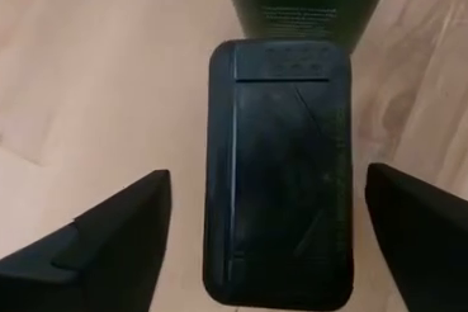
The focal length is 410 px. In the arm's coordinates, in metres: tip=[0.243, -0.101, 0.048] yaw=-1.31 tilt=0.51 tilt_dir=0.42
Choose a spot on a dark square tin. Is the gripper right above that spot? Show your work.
Dark square tin: pixel (278, 169)
Spot straight below the gripper: (267, 187)
Gap right in the picture ≈ 0.003 m
Gap up in the picture ≈ 0.004 m
Picture right, in the arm's axes = (cos(yaw), sin(yaw)) = (cos(-1.31), sin(-1.31)) = (0.258, -0.966)
Picture up, in the arm's axes = (-sin(yaw), cos(yaw)) = (0.966, 0.258)
Move = gap right × picture right + gap up × picture up = 0.003 × (0.258, -0.966) + 0.004 × (0.966, 0.258) = (0.005, -0.002) m
New position = tip + move = (0.243, -0.101) + (0.005, -0.002) = (0.248, -0.103) m
Length of the move = √(0.005² + (-0.002)²) = 0.005 m
Lined up (within 0.02 m)? 0.005 < 0.02, so yes
